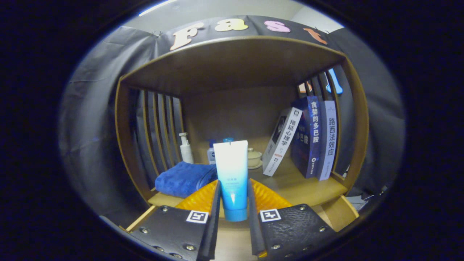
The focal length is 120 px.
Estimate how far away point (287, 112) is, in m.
0.353
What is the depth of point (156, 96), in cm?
31.5
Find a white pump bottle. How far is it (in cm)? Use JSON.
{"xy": [186, 148], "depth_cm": 41.9}
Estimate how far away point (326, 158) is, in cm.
23.7
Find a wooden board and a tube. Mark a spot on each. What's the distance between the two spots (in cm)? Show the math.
Wooden board: at (232, 59), depth ≈ 21.9 cm
Tube: at (232, 177), depth ≈ 12.6 cm
Difference across the image ≈ 25.3 cm
Depth difference = 21.9 − 12.6 = 9.3 cm
Distance = √(difference across the image² + depth difference²) = √(25.3² + 9.3²) = 27.0 cm
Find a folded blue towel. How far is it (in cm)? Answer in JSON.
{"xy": [183, 178], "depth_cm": 27.0}
